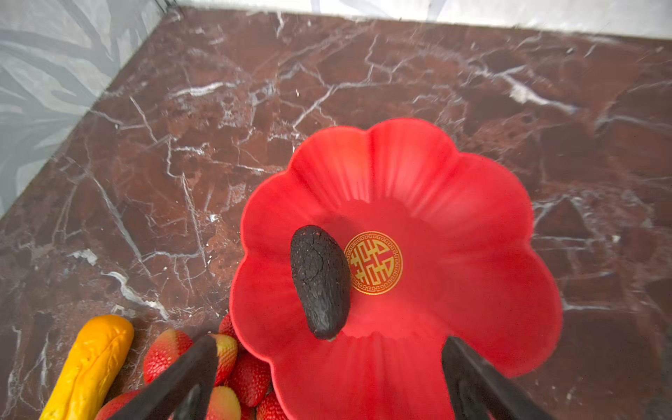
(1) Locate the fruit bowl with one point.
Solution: 436,182
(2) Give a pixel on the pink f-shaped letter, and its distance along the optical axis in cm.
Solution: Not in this picture.
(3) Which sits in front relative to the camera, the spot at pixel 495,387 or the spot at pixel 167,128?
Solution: The spot at pixel 495,387.
